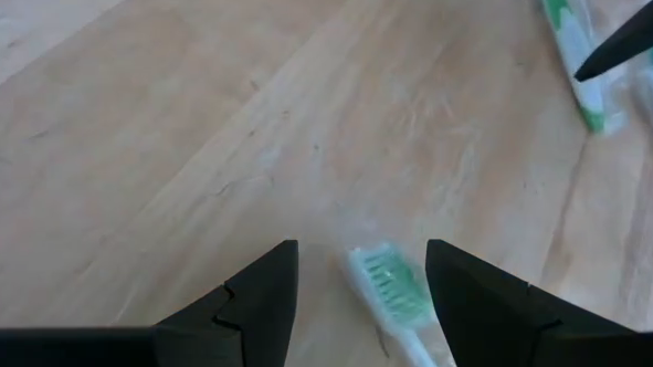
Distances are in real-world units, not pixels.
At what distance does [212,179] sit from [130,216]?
24 millimetres

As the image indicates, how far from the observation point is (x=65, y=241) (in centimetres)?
9.0

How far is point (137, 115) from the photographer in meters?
0.104

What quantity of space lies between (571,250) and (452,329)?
0.115 m

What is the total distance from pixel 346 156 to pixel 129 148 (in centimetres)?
6.9

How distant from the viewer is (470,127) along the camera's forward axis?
0.159m

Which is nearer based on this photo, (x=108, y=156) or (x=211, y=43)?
(x=108, y=156)

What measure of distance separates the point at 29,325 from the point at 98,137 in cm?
4.9

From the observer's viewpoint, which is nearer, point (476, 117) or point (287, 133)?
point (287, 133)

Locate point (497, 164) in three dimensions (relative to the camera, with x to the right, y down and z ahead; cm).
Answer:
(7.7, -0.9, 16.0)

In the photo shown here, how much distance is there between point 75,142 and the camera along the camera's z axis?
0.096 m

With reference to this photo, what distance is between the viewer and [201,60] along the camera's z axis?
0.117 meters

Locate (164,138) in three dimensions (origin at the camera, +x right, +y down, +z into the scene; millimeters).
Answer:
(-48, -13, 106)

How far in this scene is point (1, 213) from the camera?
0.086 m

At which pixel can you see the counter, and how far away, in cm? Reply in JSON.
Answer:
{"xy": [137, 153], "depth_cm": 10.2}

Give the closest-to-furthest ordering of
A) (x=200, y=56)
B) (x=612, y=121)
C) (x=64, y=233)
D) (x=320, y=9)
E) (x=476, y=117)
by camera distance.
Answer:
1. (x=64, y=233)
2. (x=200, y=56)
3. (x=320, y=9)
4. (x=476, y=117)
5. (x=612, y=121)

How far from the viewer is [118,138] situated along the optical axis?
10.1 centimetres

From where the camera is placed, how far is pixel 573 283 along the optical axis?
0.162 metres

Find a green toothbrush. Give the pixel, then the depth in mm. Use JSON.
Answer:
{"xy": [395, 296], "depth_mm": 113}
